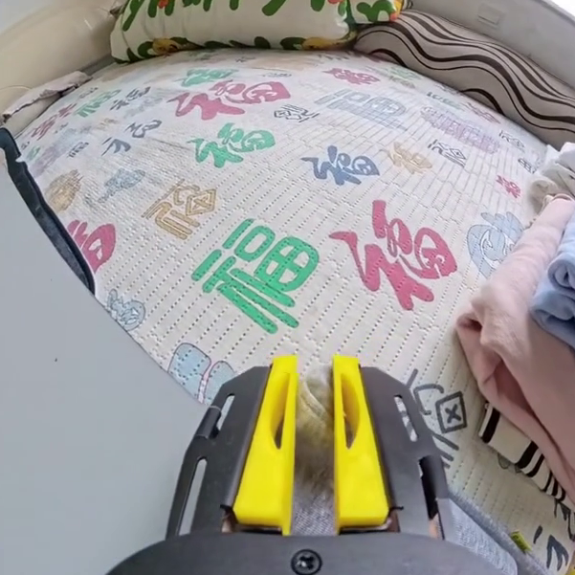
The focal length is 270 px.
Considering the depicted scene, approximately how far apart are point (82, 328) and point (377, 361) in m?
0.29

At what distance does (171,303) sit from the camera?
0.812 feet

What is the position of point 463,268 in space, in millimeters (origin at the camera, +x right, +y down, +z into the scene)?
(207, -33, 280)

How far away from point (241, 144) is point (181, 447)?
0.41 m

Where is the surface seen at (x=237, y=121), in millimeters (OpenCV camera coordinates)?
(-93, -299, 442)

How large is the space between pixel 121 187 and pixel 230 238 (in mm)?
224

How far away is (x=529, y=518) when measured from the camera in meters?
0.13

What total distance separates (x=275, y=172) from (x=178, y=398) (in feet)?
0.97

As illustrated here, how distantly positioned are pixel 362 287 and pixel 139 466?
0.26 m

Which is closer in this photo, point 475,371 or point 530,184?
point 475,371

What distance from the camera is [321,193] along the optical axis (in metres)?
0.33

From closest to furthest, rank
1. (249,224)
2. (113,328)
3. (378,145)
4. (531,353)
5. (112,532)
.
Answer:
(112,532) → (531,353) → (113,328) → (249,224) → (378,145)

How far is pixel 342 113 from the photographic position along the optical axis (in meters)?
0.47

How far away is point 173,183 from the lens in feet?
1.15

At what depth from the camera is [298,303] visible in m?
0.25

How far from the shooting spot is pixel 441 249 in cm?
29.2

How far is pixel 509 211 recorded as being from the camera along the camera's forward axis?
34.8 centimetres

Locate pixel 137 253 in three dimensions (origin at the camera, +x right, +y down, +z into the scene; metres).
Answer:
(-0.171, -0.046, 0.286)

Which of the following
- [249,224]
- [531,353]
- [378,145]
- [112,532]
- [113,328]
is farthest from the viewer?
[378,145]

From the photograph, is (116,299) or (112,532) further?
(116,299)

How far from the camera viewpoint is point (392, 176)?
359 mm

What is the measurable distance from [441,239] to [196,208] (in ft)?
0.98

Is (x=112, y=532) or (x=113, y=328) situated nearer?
(x=112, y=532)
